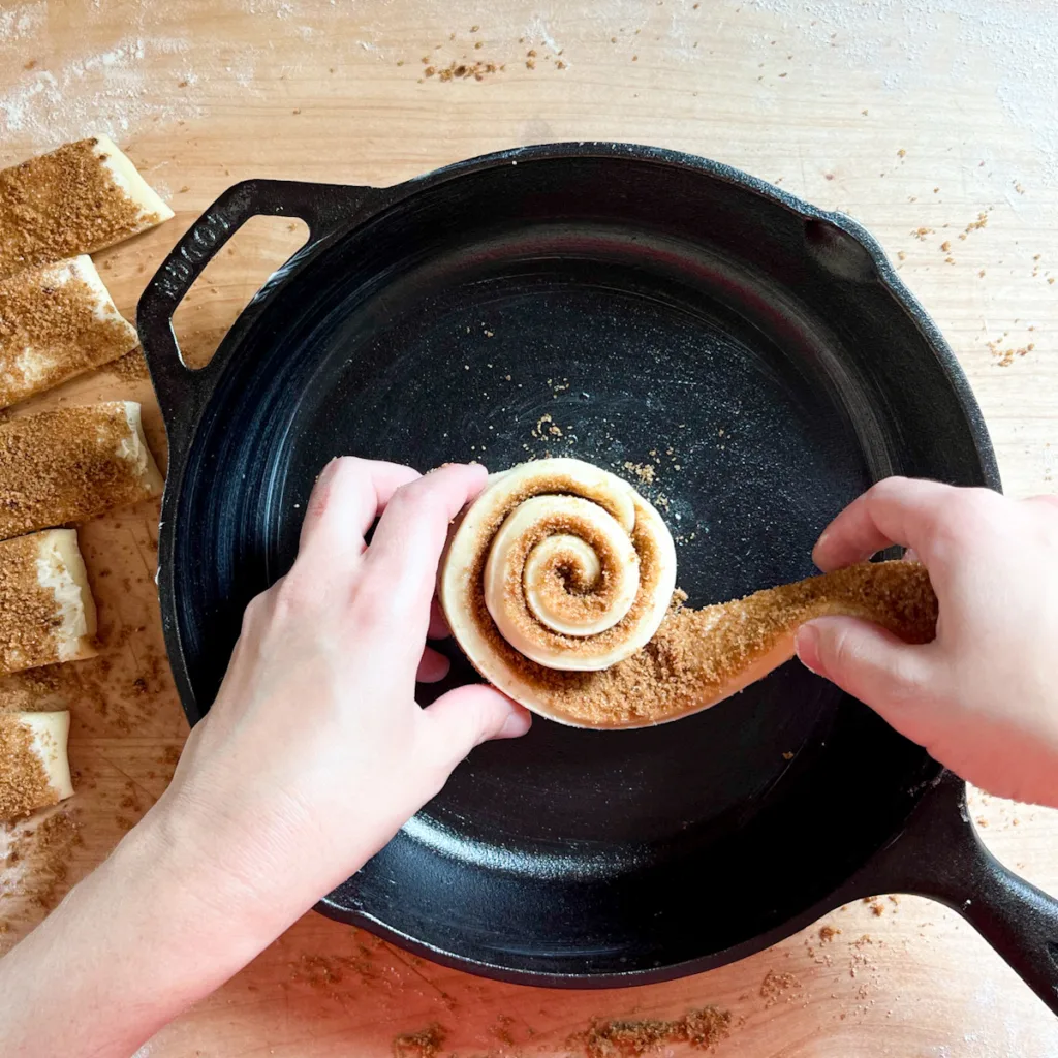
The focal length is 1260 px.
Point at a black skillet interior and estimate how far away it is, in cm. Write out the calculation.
Pixel: (598, 382)
Opposite edges: (502, 160), (687, 966)
Size in pixels = sqrt((687 - 502)^2 + (966 - 160)^2) = 827 px
Real size: about 32.2 cm
Distance = focal length * real size / size in pixels = 1260 * 32.2 / 827 = 49.1 cm
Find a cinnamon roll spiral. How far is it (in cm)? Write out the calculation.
Pixel: (556, 573)
Opposite edges: (460, 644), (651, 505)
Size in pixels = sqrt((651 - 460)^2 + (644 - 505)^2) = 236 px
Real size: about 8.2 cm
Distance = focal length * real size / size in pixels = 1260 * 8.2 / 236 = 43.8 cm
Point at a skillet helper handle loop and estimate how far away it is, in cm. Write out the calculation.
Pixel: (200, 254)
Opposite edges: (151, 379), (296, 182)
Size in pixels = sqrt((296 - 151)^2 + (379 - 182)^2) = 245 px
Real size: about 8.7 cm
Distance = focal length * real size / size in pixels = 1260 * 8.7 / 245 = 44.7 cm
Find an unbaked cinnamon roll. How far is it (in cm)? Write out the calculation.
Pixel: (620, 612)
Opposite edges: (442, 578), (925, 642)
Size in pixels = sqrt((925 - 442)^2 + (642 - 578)^2) = 487 px
Real size: about 17.3 cm
Distance = focal length * real size / size in pixels = 1260 * 17.3 / 487 = 44.8 cm
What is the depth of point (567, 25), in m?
0.51
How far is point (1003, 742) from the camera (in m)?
0.38
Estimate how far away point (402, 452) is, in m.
0.49
